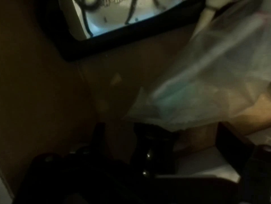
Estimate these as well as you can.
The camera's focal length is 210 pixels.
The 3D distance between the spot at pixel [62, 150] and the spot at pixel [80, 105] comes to 4 centimeters.
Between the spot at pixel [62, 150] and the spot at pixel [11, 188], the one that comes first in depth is the spot at pixel [11, 188].
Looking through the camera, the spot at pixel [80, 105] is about 16 centimeters away.
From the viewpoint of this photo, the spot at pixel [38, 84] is 13 centimeters away.
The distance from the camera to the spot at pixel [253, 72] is 11 centimeters.
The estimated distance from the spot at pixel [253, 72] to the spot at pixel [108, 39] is 9 centimeters.
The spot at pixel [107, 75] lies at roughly 17 centimeters from the camera.
